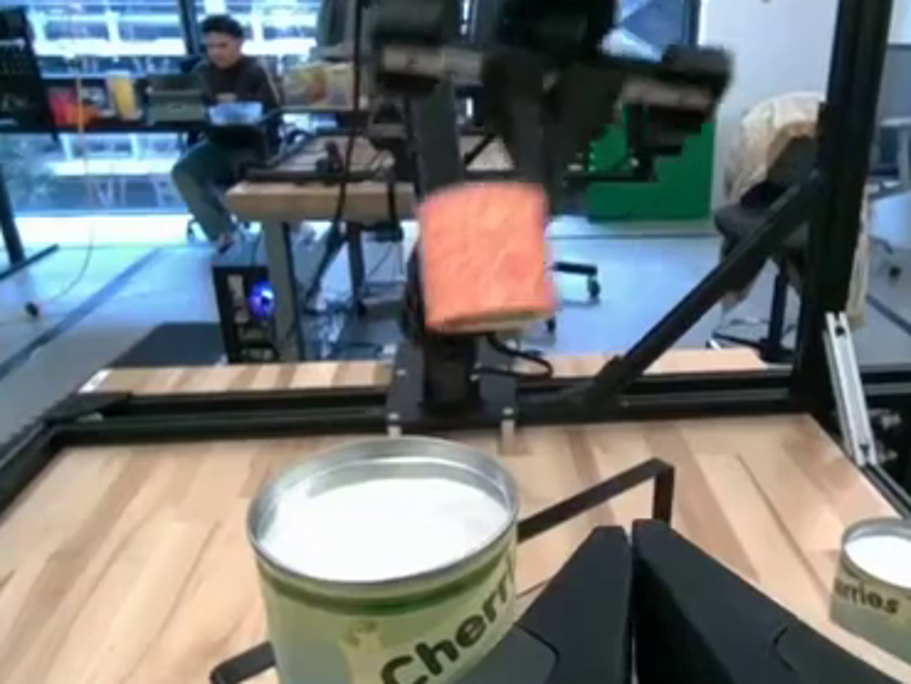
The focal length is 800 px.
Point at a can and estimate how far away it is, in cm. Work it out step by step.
Position in the image: (381, 522)
Edges: (260, 574), (512, 574)
Apparent span = 512 - 260 = 252 px
Physical span ≈ 5.8 cm
Distance = focal length * physical span / apparent span = 800 * 5.8 / 252 = 18.4 cm
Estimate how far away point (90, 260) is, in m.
4.36
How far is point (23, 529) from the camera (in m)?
0.62
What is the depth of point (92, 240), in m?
4.48
